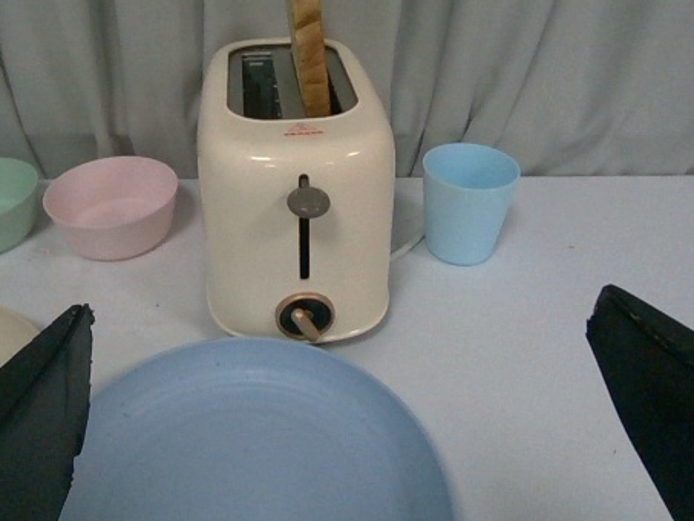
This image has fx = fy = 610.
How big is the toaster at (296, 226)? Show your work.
True span ≈ 18.8 cm
Opposite edges: (296, 78), (296, 337)
Apparent span = 337 - 78 = 259 px
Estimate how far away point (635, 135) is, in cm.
59.5
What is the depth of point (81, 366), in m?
0.10
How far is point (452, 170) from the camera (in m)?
0.52
